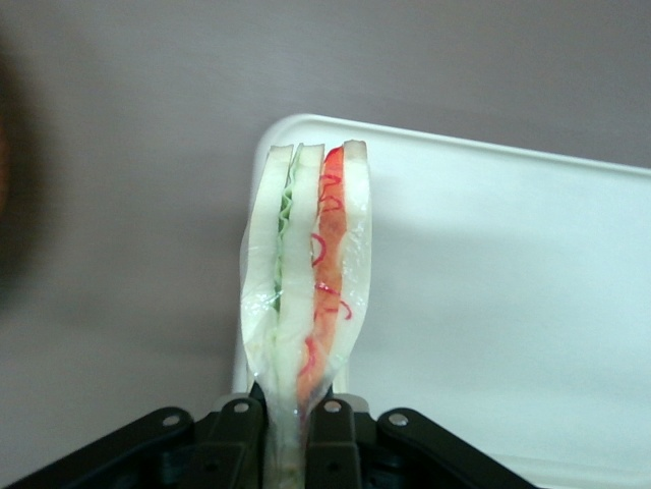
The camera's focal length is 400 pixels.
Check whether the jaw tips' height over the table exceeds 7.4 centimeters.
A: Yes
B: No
A

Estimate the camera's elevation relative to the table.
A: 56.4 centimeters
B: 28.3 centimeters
B

